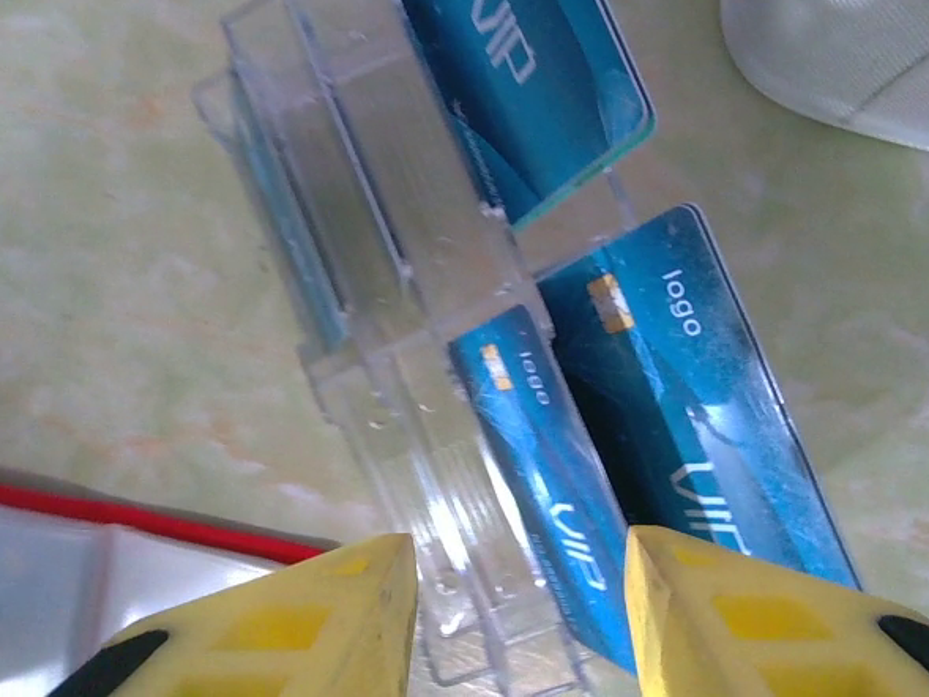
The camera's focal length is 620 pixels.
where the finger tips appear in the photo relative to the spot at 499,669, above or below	above
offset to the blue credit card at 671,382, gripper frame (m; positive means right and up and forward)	(0.027, 0.016, 0.026)
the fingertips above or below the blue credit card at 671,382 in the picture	below
